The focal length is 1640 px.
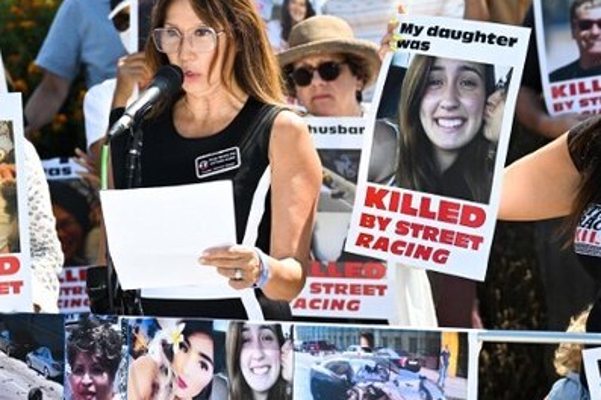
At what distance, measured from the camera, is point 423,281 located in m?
5.46

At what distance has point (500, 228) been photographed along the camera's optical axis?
6.47 metres

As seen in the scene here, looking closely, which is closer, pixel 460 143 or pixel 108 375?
pixel 108 375

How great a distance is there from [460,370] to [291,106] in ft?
3.28

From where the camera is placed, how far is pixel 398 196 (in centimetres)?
419

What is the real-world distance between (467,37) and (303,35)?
1.81m

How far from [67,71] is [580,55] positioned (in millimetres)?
2400

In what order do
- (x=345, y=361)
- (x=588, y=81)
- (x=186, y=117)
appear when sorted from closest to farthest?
(x=345, y=361), (x=186, y=117), (x=588, y=81)

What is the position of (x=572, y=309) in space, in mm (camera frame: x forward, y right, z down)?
(5953, 971, 391)

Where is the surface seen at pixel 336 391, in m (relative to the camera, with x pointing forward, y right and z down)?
(3.38, 0.07, 0.39)

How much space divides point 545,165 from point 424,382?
0.74m

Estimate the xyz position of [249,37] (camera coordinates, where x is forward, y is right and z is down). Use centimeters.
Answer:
(403, -13, -40)

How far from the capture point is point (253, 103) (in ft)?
13.1

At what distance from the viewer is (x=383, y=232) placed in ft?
13.8

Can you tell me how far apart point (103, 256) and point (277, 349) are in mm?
1259

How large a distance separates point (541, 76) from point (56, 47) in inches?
90.8

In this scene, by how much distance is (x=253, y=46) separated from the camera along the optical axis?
4027mm

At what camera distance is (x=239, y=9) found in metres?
4.05

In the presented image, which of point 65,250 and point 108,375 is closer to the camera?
point 108,375

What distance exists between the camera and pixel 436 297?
19.7 ft

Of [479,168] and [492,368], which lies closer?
[479,168]

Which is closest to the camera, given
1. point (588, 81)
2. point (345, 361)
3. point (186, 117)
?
point (345, 361)

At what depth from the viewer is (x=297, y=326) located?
134 inches
